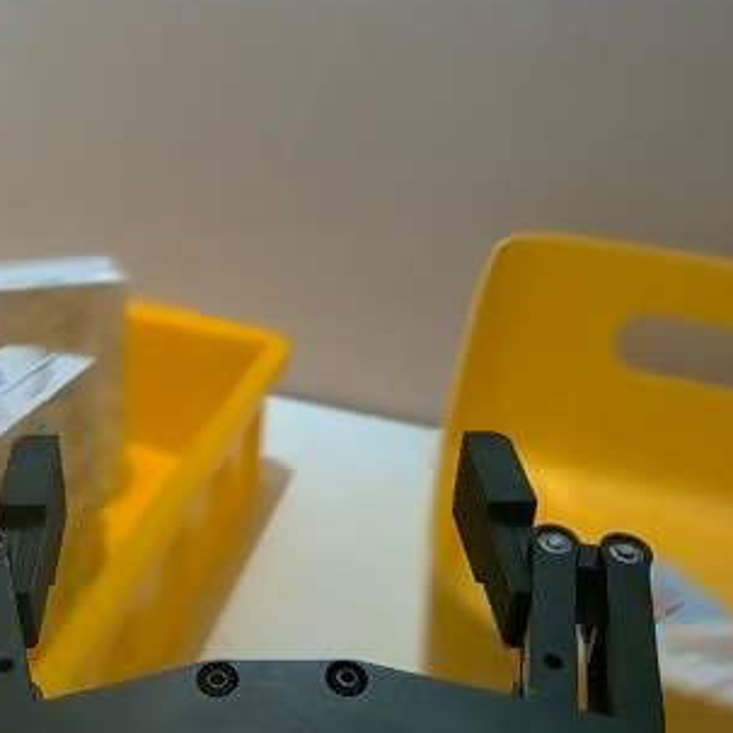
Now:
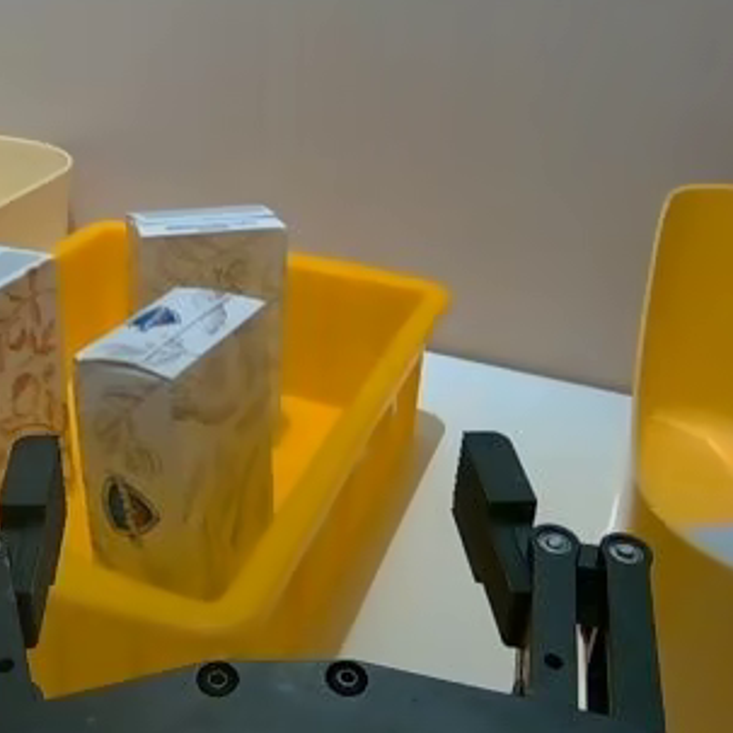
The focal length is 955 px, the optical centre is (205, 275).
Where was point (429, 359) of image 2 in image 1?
[269, 405]
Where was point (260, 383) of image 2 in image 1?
[89, 442]
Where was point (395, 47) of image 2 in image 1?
[240, 97]
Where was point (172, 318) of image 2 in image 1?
out of view
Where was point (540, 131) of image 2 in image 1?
[379, 180]
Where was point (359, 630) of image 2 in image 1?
hidden
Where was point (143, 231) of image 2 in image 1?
out of view
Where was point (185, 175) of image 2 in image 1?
[35, 221]
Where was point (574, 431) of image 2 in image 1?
[416, 473]
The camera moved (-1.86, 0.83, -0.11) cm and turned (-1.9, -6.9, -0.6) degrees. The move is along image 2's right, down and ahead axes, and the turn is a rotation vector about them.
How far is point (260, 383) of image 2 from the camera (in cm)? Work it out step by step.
Match in image 1: (89, 442)
Lens distortion: small
Without the rotation = (89, 442) rotated by (1.9, 6.9, 0.6) degrees = (203, 408)
Disparity in x = 203 − 260 = -57 px
Pixels from centre = 203 − 205 = -2 px
Depth = (focal length × move right − pixels from centre × move ahead) ÷ disparity = (955 × (-1.86) − (-2) × (-0.11)) ÷ (-57) = (-1776.3 − 0.22) ÷ (-57) = -1776.52 ÷ (-57) = 31.2 cm
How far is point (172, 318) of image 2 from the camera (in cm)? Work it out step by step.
Match in image 1: out of view, so can't triangulate
Depth ≈ 29.4 cm
